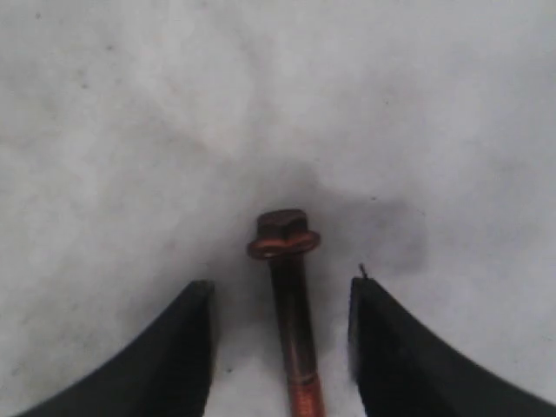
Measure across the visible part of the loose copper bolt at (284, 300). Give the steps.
Real size: about 5.1 cm
Opposite edges: (282, 210), (287, 383)
Apparent size = sqrt((287 - 282)^2 + (383 - 210)^2) = 173 px
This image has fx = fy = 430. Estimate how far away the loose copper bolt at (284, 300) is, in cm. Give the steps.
Distance from the camera = focal length * real size / apparent size = 430 * 5.1 / 173 = 12.7 cm
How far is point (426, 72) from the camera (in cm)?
13.4
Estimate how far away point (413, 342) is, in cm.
8.2
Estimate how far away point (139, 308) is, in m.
0.12
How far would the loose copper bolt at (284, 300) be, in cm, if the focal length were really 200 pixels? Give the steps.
Distance from the camera = focal length * real size / apparent size = 200 * 5.1 / 173 = 5.9 cm
